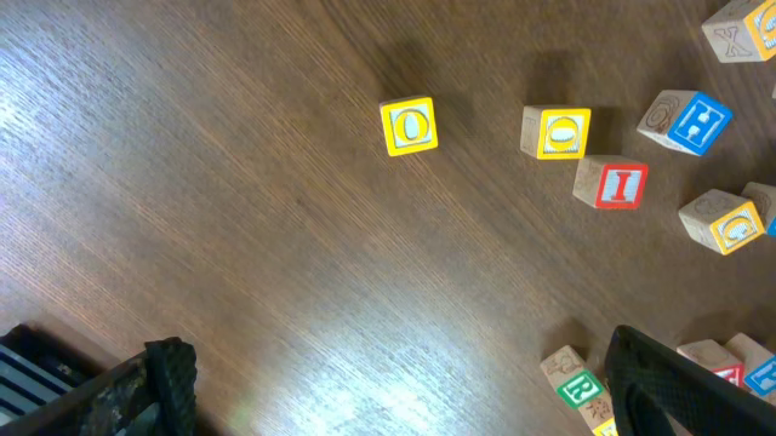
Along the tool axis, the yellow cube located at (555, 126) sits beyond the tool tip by 166 mm.
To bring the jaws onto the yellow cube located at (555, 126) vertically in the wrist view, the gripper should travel 18 mm up.
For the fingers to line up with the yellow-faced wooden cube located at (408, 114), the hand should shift 12 mm to the right.
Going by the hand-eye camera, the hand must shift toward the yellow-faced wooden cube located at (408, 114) up.
